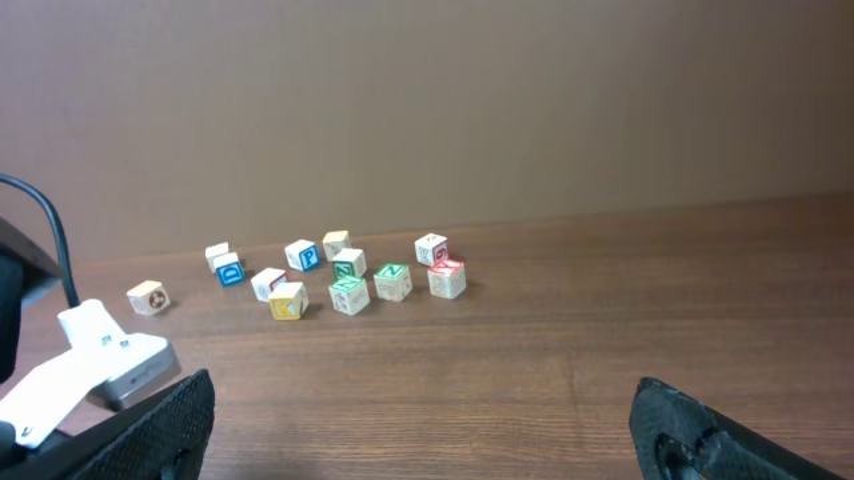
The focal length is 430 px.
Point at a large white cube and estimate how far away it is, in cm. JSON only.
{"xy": [348, 291], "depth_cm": 45.7}
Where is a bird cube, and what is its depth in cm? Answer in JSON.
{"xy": [147, 295], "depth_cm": 51.7}
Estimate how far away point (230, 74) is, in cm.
57.7
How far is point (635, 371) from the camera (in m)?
0.338
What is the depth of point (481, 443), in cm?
29.9
